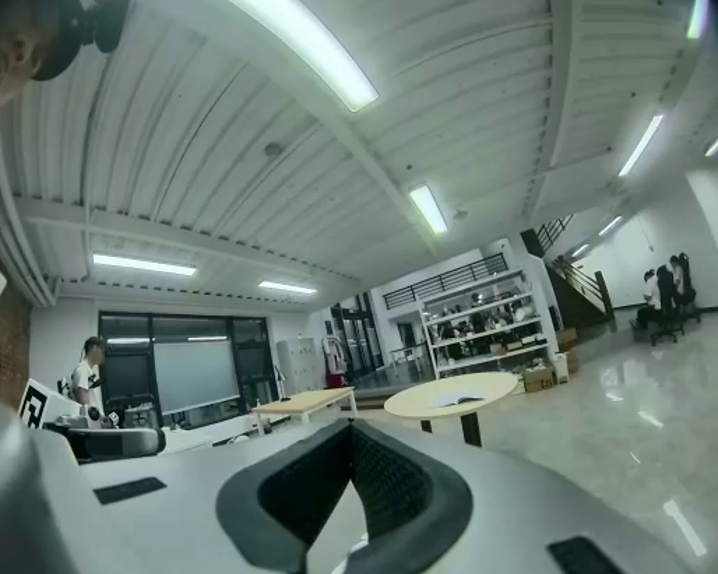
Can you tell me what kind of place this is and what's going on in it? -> This is a large, bright indoor workspace with a ribbed white ceiling, strip lights and a shiny floor. There are tables in the middle, a white shelving unit full of items behind them, and a staircase toward the right. A person stands on the left, and a few people are sitting far off on the right.
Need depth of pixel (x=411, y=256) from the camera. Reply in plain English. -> 4.43 m from the camera.
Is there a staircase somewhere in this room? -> Yes, there is a staircase with dark railings toward the right.
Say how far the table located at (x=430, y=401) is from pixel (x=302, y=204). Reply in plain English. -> Close to 2.31 m.
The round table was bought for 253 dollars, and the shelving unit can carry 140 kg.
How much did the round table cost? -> The round table cost 253 dollars.
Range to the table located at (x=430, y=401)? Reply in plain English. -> 1.26 m from the camera.
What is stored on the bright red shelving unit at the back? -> The shelving unit is white, not red, and it holds many assorted small items.
